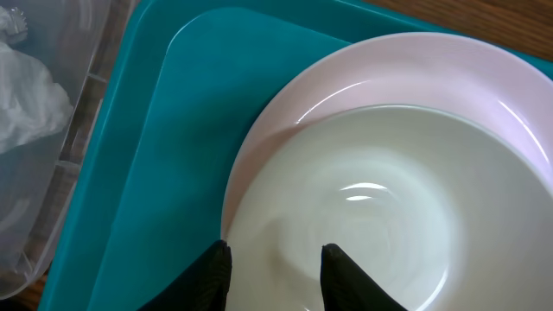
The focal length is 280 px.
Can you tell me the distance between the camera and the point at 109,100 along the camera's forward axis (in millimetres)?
132

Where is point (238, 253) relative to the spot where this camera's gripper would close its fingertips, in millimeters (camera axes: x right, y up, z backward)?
(-15, -7, -21)

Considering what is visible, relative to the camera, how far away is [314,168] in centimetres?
12.5

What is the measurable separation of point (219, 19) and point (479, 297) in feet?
0.588

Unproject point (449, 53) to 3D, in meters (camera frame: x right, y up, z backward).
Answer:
(0.081, 0.048, -0.130)

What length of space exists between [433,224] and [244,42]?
0.428ft

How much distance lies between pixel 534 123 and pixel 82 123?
0.223 meters

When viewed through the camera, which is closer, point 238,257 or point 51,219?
point 238,257

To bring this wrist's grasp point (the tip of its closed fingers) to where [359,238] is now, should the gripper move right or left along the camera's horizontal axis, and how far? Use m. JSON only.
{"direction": "right", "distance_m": 0.040}

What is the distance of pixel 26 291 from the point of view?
0.464 feet

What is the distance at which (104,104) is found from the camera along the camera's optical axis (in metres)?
0.132

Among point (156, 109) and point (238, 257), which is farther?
point (156, 109)

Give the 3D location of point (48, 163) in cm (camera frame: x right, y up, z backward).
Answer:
(-11.3, -0.4, -13.8)

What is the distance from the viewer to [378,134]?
11.9 centimetres

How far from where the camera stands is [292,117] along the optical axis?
0.419ft

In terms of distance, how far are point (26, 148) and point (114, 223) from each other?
0.171ft

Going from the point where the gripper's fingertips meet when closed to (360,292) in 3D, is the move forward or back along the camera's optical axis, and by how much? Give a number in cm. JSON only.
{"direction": "back", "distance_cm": 3.3}

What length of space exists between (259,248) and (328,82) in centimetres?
8.1

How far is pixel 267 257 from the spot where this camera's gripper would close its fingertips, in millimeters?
31

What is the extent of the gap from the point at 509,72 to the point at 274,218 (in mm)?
129

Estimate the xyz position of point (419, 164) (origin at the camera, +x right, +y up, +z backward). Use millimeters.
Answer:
(64, -4, -126)

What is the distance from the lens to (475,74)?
0.134 meters

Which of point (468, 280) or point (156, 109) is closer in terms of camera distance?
point (468, 280)

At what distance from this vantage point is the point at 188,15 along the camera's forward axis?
0.477ft

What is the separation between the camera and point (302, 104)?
0.128m
